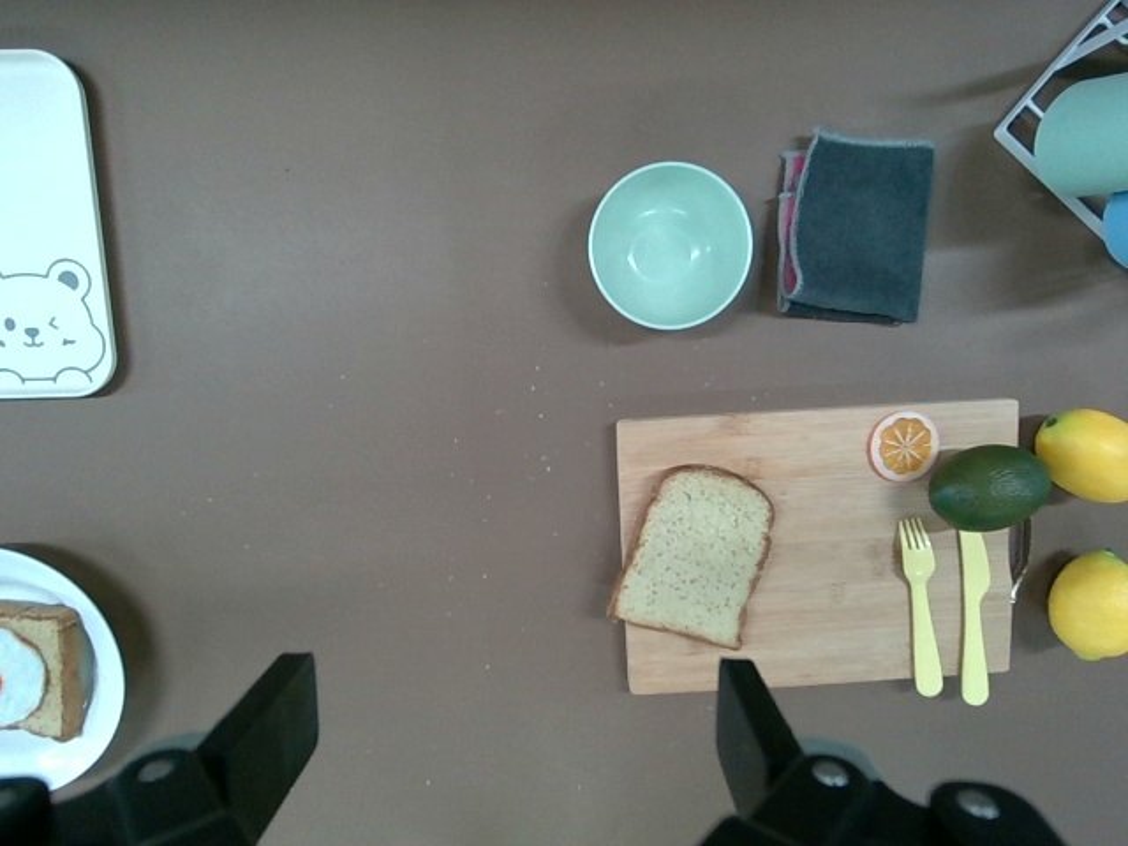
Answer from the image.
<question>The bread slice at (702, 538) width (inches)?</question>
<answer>4.2</answer>
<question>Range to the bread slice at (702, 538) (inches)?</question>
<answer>21.8</answer>
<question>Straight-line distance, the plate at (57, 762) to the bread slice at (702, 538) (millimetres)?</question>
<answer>586</answer>
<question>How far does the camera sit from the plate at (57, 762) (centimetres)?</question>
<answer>58.4</answer>
